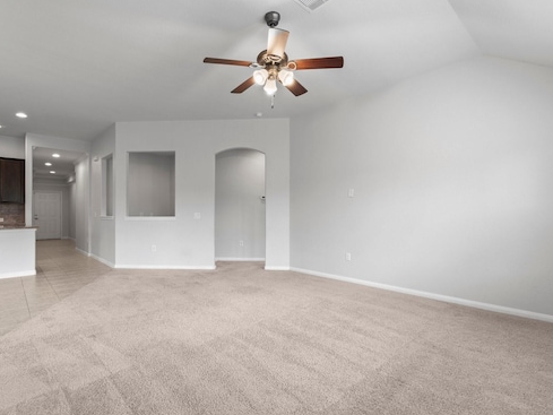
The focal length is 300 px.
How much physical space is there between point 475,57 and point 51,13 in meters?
4.26

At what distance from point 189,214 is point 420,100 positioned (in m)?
4.07

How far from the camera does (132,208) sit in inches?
269

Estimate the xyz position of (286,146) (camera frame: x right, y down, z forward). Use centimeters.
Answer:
(16, -111, 547)

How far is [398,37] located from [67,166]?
9.68 metres

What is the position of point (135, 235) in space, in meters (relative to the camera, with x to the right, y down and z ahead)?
(-2.69, 0.54, 5.42)

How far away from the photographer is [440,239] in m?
3.76

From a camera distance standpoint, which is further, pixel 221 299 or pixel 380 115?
pixel 380 115

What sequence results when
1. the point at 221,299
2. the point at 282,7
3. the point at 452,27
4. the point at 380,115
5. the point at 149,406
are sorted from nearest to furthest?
the point at 149,406, the point at 282,7, the point at 452,27, the point at 221,299, the point at 380,115

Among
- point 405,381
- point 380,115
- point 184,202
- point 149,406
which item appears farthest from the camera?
point 184,202

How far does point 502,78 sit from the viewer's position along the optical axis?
336 centimetres

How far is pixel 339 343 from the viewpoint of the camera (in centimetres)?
245

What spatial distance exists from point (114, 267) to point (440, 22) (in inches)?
232

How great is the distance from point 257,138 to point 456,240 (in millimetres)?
3496

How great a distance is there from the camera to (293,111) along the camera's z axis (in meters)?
5.12

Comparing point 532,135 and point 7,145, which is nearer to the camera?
point 532,135

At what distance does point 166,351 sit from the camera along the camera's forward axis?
219 centimetres

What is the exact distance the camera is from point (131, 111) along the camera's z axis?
16.0ft

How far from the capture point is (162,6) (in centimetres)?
237

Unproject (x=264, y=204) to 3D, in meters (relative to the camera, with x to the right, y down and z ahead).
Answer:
(-0.31, -0.07, 6.55)

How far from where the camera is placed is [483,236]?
11.3 ft

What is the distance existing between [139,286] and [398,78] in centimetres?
449
